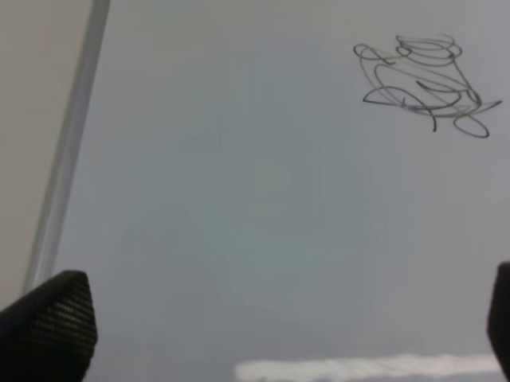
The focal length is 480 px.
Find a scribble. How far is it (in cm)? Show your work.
Location: (418, 59)
Edge pixels: (354, 46), (494, 106)
Size in the image = sqrt((494 - 354)^2 + (106 - 46)^2) = 152 px
Real size: about 14.3 cm
Distance = focal length * real size / size in the image = 480 * 14.3 / 152 = 45.2 cm
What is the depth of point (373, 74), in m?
0.47
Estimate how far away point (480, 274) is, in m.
0.35
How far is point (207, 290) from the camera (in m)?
0.35
